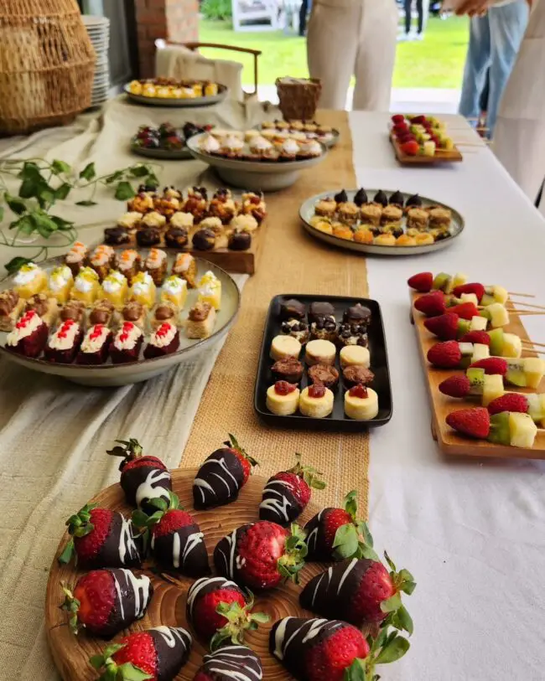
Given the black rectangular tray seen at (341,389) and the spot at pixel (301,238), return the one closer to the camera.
the black rectangular tray seen at (341,389)
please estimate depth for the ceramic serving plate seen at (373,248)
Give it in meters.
1.275 meters
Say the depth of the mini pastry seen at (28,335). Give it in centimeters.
91.8 centimeters
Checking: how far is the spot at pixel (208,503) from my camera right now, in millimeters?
777 millimeters
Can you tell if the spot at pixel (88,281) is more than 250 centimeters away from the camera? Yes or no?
no
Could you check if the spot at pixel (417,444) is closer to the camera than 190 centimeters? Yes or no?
yes
